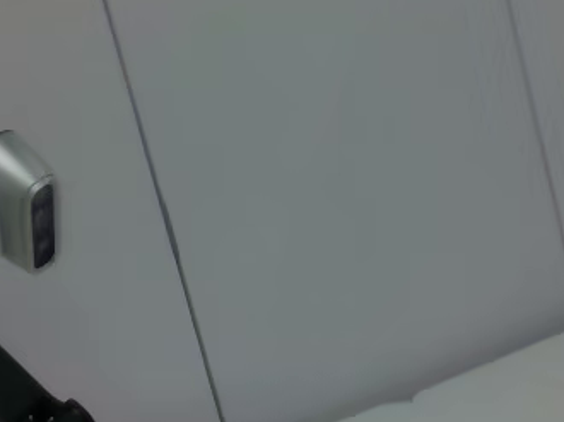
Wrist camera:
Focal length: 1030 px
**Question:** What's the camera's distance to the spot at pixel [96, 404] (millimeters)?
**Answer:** ~865 mm.

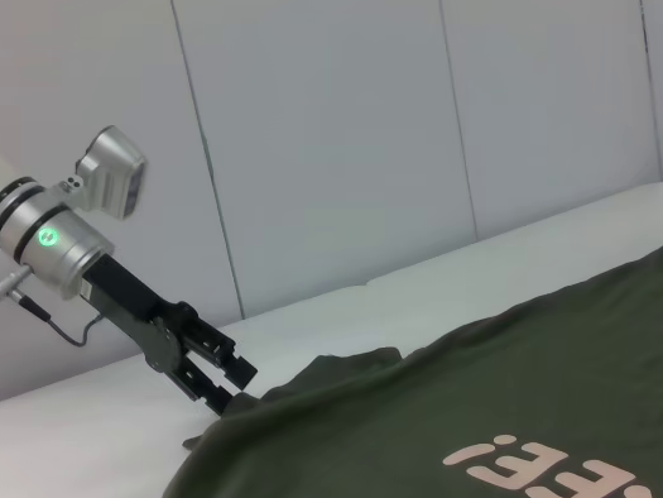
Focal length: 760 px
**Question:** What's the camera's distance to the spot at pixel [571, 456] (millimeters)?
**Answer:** ~468 mm.

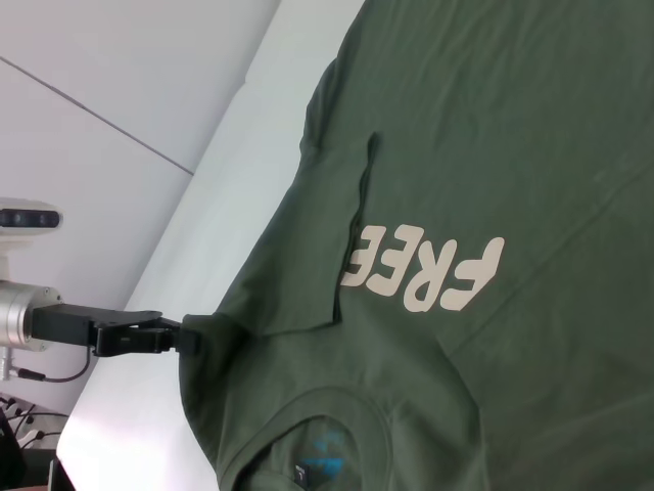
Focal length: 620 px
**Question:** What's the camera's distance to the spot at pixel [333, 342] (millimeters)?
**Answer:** ~455 mm.

